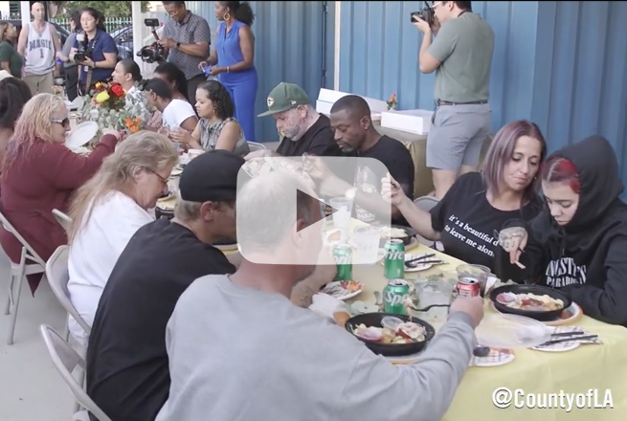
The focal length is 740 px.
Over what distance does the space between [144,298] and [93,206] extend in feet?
2.60

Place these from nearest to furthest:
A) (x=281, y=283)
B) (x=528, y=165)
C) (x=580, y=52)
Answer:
(x=281, y=283) → (x=528, y=165) → (x=580, y=52)

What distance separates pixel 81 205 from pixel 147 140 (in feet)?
1.08

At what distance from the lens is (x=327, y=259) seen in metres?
2.08

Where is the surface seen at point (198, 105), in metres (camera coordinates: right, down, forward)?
(-0.71, -0.64, 4.52)

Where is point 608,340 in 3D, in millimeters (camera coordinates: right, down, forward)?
(742, 326, 1852)

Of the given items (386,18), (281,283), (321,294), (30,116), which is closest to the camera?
(281,283)

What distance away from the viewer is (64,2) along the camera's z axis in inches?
560

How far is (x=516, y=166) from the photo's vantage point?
8.52 ft

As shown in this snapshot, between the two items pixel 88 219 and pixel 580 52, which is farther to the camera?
pixel 580 52

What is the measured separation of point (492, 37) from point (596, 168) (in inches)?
102

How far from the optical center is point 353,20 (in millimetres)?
6617

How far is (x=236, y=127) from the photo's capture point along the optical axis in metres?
4.45

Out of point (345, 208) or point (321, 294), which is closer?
point (321, 294)

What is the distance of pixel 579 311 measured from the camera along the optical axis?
2033 millimetres

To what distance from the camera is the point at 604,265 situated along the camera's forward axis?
2.21 meters

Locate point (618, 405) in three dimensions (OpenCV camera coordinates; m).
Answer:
(0.77, 0.49, 1.86)

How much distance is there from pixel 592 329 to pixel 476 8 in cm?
375

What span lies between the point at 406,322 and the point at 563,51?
3.56 m

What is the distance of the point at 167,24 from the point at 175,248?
5.62 meters

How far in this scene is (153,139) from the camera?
105 inches

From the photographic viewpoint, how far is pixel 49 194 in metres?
3.54

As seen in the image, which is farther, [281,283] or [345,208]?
[345,208]
